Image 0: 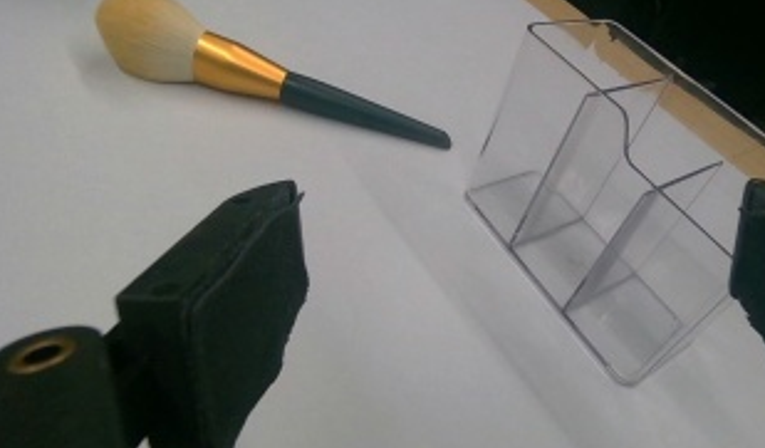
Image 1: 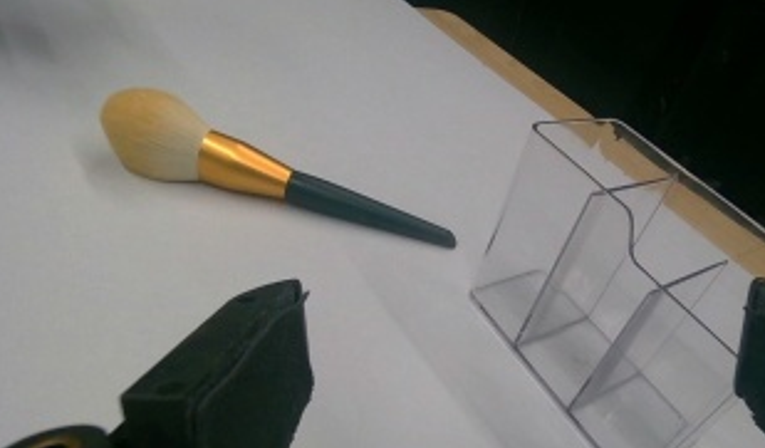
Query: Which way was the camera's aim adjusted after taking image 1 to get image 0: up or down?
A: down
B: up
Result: A
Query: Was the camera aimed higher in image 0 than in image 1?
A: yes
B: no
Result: B
